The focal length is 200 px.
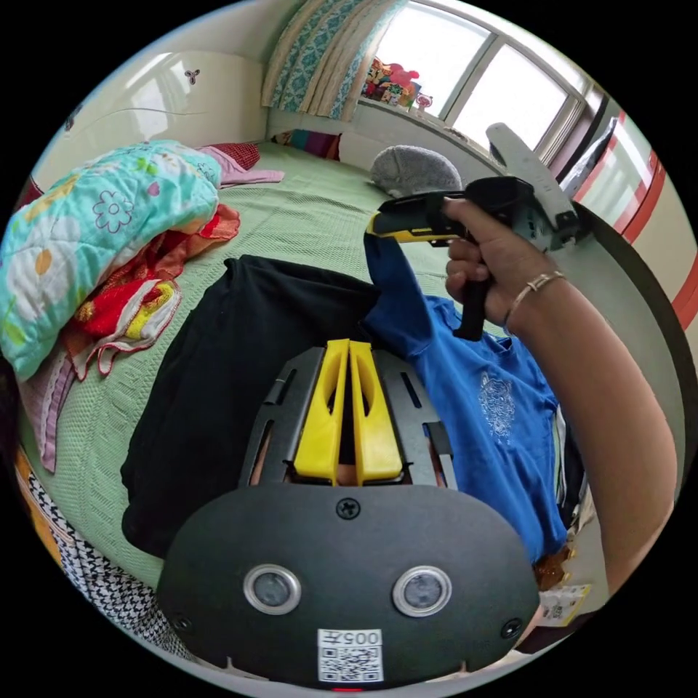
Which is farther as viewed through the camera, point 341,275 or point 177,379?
point 341,275

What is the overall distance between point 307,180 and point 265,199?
0.355m

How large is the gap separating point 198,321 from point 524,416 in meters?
0.681

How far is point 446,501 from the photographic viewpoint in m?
0.047

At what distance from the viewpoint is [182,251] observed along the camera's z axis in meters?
0.310

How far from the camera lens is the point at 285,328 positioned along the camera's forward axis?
254mm

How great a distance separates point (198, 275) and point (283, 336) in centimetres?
27.6

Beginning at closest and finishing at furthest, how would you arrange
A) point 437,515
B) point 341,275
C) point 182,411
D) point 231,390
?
point 437,515 < point 182,411 < point 231,390 < point 341,275

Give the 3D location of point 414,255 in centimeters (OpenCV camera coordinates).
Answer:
(20.2, -31.7, 59.6)

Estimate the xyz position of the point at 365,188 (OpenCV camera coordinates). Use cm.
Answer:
(7.6, -89.2, 88.9)

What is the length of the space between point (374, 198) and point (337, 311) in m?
0.888

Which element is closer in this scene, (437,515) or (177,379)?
(437,515)

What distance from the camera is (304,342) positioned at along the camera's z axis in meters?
0.254

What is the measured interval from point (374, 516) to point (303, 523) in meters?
0.019

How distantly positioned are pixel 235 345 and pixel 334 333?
12.7 centimetres

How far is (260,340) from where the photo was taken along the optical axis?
22.6 centimetres

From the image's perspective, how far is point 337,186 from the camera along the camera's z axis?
788 mm

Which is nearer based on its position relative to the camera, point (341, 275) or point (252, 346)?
point (252, 346)

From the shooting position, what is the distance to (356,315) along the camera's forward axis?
0.303 metres

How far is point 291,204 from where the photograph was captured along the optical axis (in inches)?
22.22

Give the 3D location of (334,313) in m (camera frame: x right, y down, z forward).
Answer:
(-0.024, -0.060, 0.291)

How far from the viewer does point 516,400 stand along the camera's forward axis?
414mm

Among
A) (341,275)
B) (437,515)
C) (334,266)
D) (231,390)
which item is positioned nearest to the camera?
(437,515)
